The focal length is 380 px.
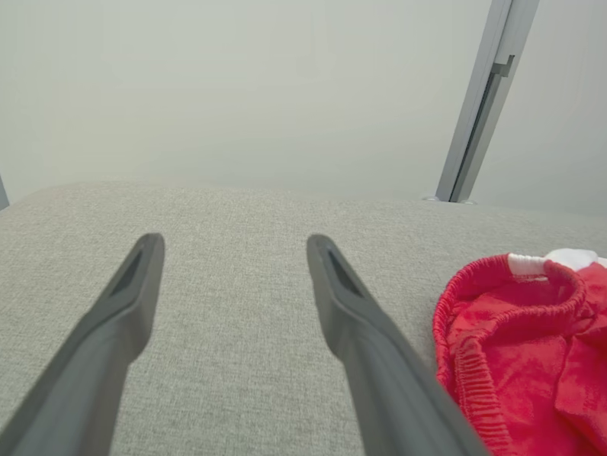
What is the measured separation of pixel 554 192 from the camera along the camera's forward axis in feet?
2.531

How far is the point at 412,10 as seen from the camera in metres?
0.612

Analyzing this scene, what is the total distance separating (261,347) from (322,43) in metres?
0.559

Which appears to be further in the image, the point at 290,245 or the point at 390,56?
the point at 390,56

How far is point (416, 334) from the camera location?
256mm

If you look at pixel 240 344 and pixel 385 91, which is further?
pixel 385 91

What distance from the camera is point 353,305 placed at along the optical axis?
8.2 centimetres

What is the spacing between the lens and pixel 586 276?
0.270 metres

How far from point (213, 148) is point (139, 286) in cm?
68.1

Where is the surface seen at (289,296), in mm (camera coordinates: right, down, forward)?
(-11, 51, 278)

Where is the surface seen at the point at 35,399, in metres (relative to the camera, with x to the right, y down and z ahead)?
(-0.045, 0.030, 0.057)

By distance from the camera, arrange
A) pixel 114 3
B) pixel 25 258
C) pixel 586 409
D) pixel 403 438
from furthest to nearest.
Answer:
pixel 114 3 → pixel 25 258 → pixel 586 409 → pixel 403 438

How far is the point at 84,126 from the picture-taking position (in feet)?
2.296

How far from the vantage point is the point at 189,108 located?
0.685 meters

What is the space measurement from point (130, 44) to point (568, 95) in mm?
762

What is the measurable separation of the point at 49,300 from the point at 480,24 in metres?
0.708

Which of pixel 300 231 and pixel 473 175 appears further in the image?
pixel 473 175

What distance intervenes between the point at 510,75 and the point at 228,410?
69.9cm

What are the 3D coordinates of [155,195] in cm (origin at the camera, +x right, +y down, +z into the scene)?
(-17.1, -3.7, 41.4)

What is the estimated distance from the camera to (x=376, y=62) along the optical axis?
0.651 metres

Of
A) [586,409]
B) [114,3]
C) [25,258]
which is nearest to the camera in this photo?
[586,409]

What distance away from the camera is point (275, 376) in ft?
0.719

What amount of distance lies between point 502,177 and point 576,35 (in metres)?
0.251
